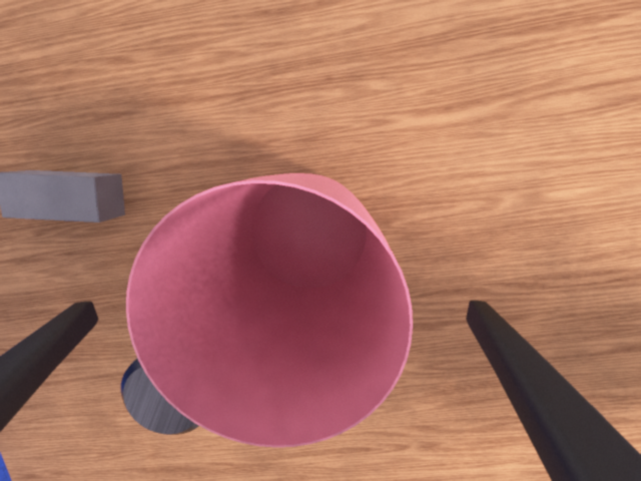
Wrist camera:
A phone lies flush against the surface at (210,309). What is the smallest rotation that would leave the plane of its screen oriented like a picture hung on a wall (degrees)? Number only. 2
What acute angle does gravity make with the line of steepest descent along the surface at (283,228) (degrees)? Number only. 90
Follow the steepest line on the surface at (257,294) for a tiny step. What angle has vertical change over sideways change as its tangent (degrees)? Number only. 86
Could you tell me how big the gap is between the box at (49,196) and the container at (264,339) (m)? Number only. 0.111
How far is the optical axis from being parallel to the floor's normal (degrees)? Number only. 14
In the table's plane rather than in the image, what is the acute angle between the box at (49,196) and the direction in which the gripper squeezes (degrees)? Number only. 3
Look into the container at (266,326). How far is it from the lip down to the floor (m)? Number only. 0.167
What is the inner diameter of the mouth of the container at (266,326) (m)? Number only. 0.111
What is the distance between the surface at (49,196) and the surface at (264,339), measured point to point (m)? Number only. 0.206
